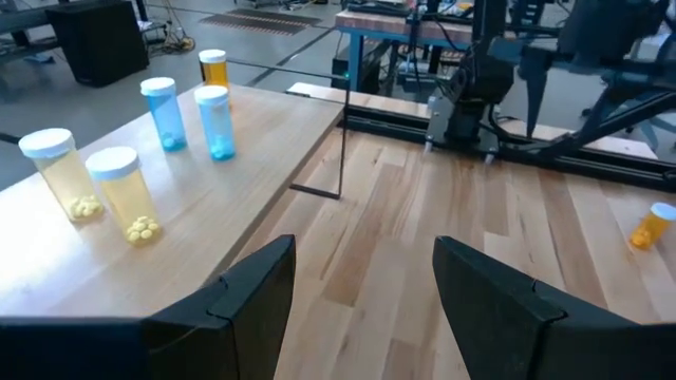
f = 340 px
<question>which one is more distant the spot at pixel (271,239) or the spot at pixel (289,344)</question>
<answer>Checking the spot at pixel (271,239) against the spot at pixel (289,344), the farther from the camera turns out to be the spot at pixel (271,239).</answer>
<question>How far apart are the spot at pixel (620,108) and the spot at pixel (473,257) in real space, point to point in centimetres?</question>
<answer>The estimated distance from the spot at pixel (473,257) to the spot at pixel (620,108) is 59.8 centimetres.</answer>
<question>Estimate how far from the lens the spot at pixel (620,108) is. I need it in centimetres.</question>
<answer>Looking through the camera, the spot at pixel (620,108) is about 51.5 centimetres away.</answer>
